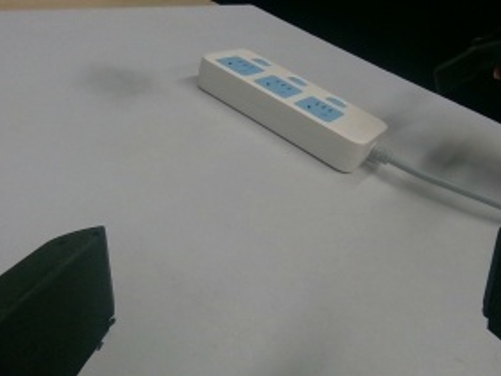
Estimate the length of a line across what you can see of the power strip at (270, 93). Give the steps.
Actual size ≈ 16.6 cm
Endpoints: (204, 56), (370, 151)
Size in pixels = √((370 - 204)² + (151 - 56)²) = 191 px
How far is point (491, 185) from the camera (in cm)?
36.9
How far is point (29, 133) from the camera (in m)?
0.242
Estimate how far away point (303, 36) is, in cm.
57.1
